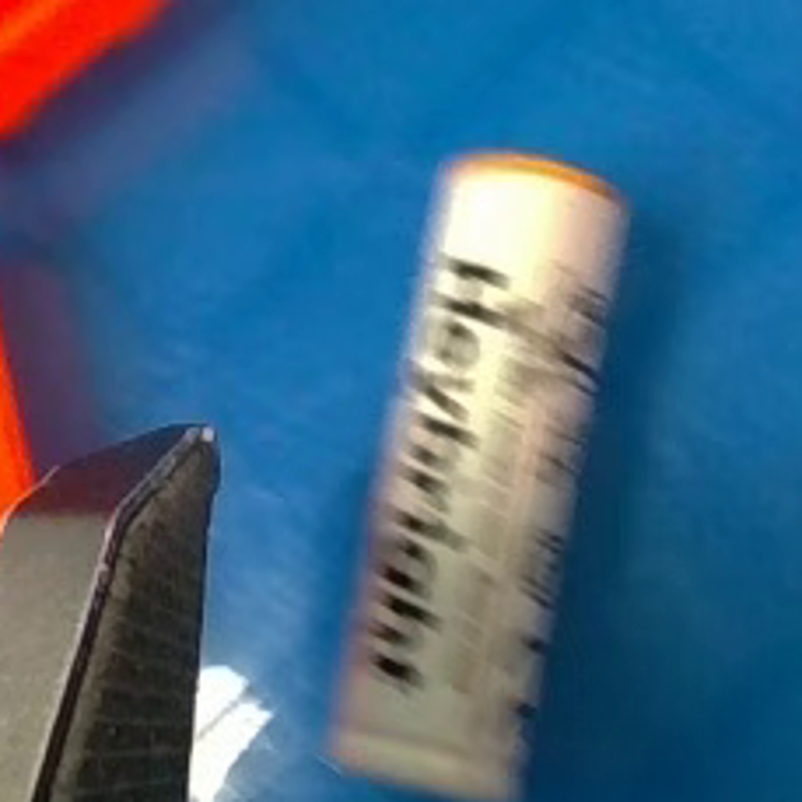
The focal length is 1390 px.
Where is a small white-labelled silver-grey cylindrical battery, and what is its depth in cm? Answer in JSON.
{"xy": [478, 471], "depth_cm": 11.0}
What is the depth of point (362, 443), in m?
0.13
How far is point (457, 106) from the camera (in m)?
0.13
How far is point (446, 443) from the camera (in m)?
0.11
